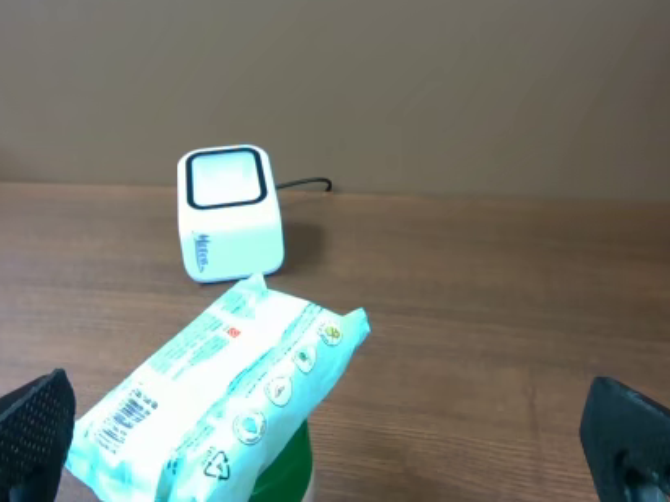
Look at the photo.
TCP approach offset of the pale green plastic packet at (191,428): 6 cm
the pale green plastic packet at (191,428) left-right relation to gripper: left
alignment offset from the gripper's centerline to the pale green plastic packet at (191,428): left: 5 cm, then down: 8 cm
